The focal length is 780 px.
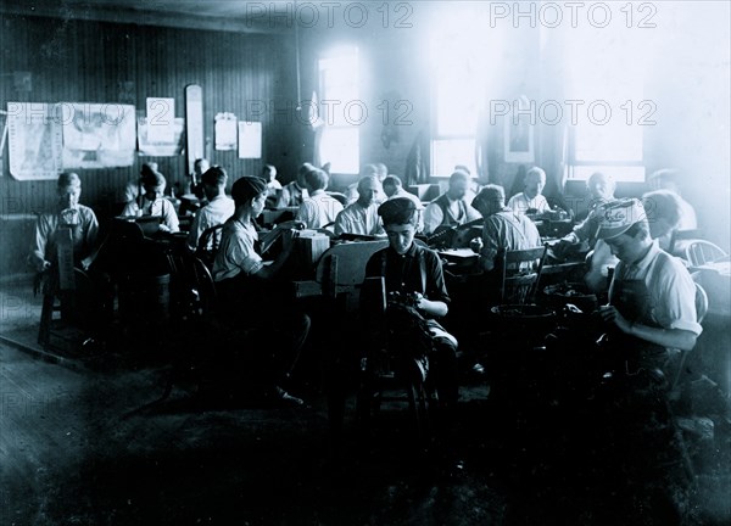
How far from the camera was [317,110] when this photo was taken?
1273 centimetres

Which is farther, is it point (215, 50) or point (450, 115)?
point (215, 50)

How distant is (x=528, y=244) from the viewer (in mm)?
5344

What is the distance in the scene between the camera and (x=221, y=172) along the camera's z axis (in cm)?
634

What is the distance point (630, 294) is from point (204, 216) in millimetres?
3648

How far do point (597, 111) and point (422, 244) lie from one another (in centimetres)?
445

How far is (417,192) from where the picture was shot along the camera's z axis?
389 inches

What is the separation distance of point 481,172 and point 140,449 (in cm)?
669

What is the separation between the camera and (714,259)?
540 cm

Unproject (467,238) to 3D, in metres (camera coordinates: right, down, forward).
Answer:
(0.79, -0.19, 6.10)

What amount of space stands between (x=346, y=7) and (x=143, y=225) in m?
6.29

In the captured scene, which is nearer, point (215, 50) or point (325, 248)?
point (325, 248)

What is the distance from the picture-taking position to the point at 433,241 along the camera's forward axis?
593cm

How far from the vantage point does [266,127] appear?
13141 mm

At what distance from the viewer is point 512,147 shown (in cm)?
943

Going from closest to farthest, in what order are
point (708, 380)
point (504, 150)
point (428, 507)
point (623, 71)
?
point (428, 507)
point (708, 380)
point (623, 71)
point (504, 150)

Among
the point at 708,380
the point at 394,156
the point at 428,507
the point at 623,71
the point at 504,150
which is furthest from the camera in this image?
the point at 394,156

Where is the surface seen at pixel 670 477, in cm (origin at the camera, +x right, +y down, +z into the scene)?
(121, 85, 310)

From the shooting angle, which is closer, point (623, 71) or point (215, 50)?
point (623, 71)

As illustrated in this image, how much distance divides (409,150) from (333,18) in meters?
2.76

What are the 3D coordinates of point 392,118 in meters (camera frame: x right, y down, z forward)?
(0.39, -2.06, 11.16)

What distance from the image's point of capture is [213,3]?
11.2 meters

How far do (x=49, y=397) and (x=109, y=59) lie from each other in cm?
776
